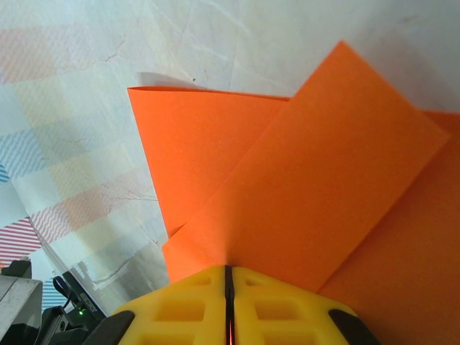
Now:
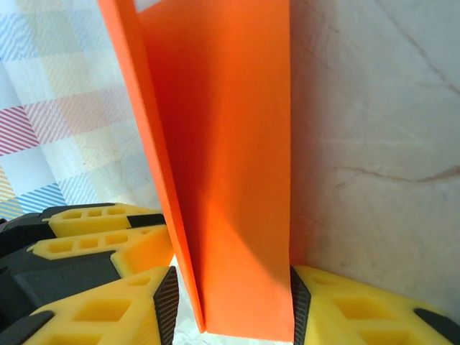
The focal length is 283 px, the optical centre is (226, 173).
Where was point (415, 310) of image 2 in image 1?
on the gripper
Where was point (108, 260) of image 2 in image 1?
out of view
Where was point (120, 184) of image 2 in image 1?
[104, 215]
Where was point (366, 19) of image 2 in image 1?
out of view
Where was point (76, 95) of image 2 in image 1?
[43, 91]
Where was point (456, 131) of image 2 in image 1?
out of view
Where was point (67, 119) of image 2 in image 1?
[21, 103]
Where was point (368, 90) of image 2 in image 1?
out of view
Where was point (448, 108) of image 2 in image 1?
out of view
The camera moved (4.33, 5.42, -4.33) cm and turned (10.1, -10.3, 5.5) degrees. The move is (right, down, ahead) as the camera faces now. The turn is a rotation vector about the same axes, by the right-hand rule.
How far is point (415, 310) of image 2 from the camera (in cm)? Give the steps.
Same point in image 1: it moves with the camera, so can't triangulate
Depth ≈ 6.2 cm
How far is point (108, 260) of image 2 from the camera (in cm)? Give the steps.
Same point in image 1: out of view, so can't triangulate
Depth ≈ 11.6 cm
